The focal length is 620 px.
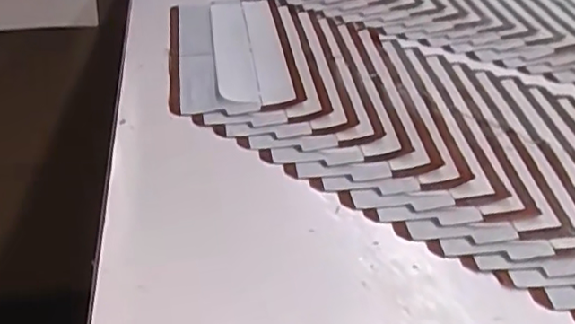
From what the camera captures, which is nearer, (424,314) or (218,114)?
(424,314)

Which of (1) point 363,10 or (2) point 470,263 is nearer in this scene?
(2) point 470,263

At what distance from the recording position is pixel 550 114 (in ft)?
1.848

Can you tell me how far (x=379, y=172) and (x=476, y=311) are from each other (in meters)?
0.138

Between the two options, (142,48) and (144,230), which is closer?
(144,230)

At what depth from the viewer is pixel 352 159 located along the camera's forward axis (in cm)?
51.6

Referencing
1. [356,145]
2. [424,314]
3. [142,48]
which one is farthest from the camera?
[142,48]

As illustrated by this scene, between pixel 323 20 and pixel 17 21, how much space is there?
450mm

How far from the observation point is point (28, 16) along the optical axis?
2.841ft

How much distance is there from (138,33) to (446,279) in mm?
471

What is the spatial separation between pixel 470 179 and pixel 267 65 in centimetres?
23.9

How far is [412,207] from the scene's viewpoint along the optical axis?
47.7 cm

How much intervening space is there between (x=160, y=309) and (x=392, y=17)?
448 mm

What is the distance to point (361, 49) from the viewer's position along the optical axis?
0.647 metres

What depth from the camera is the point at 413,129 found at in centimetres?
52.9

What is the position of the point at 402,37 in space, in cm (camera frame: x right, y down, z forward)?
(12.6, -13.7, 68.8)

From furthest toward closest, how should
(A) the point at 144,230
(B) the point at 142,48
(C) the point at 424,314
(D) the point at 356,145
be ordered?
(B) the point at 142,48 → (D) the point at 356,145 → (A) the point at 144,230 → (C) the point at 424,314

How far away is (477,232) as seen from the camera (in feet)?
1.494

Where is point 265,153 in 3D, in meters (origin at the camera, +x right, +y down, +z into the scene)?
(-0.019, -0.007, 0.529)

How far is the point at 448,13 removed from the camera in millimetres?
699

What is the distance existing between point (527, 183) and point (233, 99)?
10.30 inches

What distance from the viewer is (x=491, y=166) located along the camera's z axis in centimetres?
50.1

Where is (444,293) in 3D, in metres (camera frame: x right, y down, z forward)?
(0.104, 0.087, 0.420)
